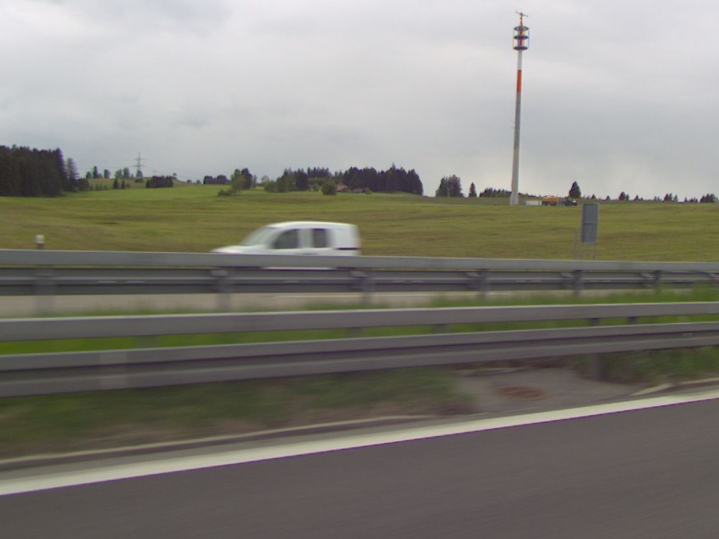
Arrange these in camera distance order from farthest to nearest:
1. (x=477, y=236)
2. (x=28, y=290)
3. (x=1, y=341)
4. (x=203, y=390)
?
(x=477, y=236) > (x=28, y=290) > (x=203, y=390) > (x=1, y=341)

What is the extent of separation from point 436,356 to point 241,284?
128 inches

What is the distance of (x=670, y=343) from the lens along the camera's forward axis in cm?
865

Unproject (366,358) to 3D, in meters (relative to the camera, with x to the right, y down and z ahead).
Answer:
(0.08, 0.81, 6.67)

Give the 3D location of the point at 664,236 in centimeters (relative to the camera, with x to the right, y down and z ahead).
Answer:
(3388, -348, 7565)

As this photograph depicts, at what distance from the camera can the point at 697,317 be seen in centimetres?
1074

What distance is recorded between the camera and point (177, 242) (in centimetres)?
5380

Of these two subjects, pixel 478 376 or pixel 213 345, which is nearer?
pixel 213 345

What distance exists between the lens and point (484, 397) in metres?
7.43

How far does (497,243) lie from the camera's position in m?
66.6

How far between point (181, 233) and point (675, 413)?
2254 inches

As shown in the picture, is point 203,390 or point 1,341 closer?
point 1,341

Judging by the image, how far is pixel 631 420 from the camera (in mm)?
6597

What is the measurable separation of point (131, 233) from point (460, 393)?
53866 millimetres

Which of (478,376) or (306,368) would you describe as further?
(478,376)

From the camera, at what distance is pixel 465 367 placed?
8.71 metres

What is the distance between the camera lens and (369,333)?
7503 millimetres

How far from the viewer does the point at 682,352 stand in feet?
28.7

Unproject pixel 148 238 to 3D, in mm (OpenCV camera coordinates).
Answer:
(-15943, -2270, 54428)

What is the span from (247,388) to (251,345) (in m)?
0.82

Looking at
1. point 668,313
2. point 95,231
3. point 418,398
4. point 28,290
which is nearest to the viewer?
point 418,398

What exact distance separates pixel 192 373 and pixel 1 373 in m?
1.40

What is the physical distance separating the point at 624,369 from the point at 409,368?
3063 millimetres
